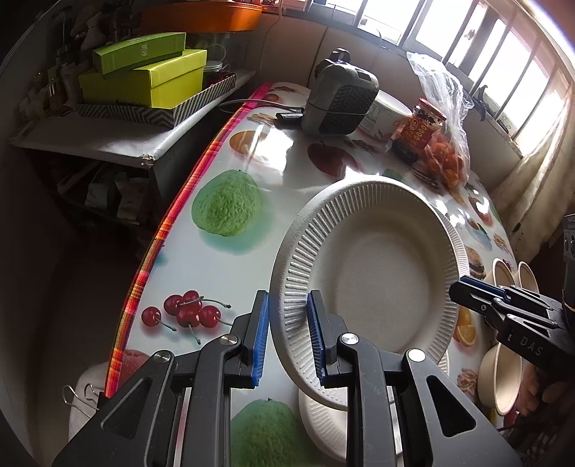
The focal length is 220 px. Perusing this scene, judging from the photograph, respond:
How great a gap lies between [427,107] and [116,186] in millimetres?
733

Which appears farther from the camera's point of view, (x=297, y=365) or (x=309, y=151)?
(x=309, y=151)

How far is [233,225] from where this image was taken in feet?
0.71

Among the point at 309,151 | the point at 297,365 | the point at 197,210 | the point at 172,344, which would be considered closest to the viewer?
the point at 297,365

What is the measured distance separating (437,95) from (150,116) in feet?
1.85

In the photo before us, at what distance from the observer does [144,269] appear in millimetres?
171

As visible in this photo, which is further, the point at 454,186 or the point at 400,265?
the point at 454,186

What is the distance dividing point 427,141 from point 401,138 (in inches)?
2.18

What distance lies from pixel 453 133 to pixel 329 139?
12.51 inches

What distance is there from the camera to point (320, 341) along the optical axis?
0.259ft

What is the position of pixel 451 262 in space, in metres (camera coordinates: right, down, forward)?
(0.149, 0.020, 0.159)

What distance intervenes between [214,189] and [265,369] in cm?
18.9

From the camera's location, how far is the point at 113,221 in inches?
18.05

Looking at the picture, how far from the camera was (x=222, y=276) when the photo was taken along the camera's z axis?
18.7cm

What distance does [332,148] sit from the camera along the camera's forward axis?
33.2cm

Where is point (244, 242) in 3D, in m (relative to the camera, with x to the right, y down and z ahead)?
(-0.039, 0.001, 0.209)

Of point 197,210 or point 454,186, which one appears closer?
point 197,210

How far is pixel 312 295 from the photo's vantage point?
115mm

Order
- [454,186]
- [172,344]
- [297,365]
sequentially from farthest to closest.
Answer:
[454,186] → [172,344] → [297,365]

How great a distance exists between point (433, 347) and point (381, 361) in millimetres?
115

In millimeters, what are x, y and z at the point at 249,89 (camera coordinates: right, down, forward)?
(-110, -462, 554)

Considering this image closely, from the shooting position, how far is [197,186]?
0.23m

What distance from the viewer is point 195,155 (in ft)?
1.36
